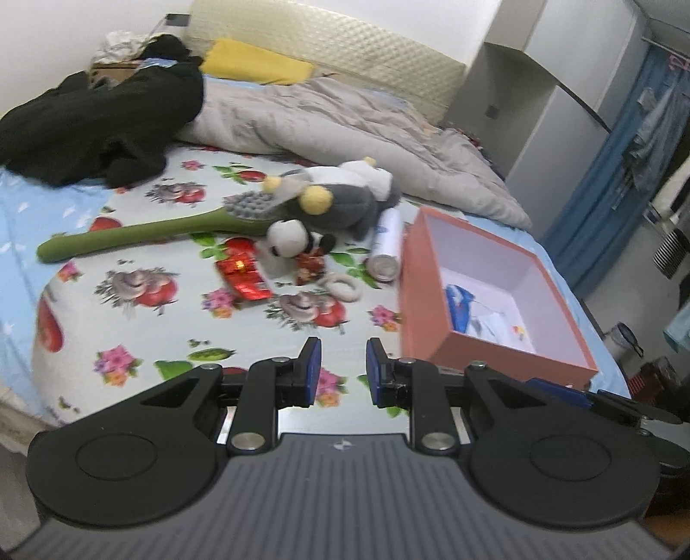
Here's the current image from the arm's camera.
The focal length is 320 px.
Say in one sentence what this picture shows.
A black gripper reaches toward a bed covered with a floral sheet, where plush toys, a pink box and other small items are laid out.
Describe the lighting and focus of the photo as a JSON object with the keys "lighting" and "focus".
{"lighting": "soft and fairly even indoor light", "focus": "mostly clear, with slight softness in the background"}
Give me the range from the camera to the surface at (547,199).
approx. 213.1 cm
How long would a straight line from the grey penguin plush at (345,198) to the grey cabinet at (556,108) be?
approx. 198.8 cm
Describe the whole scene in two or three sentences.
The view is of a bedroom, with a bed that has a pale padded headboard, a yellow pillow and a rumpled grey quilt. Plush toys, a long green-handled object, a red packet, a white cylinder and an open pink box sit on a white sheet printed with fruit and flowers. Clothes hang beside a blue curtain on the right, and a black two-fingered gripper fills the bottom of the frame.
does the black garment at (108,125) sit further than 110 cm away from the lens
no
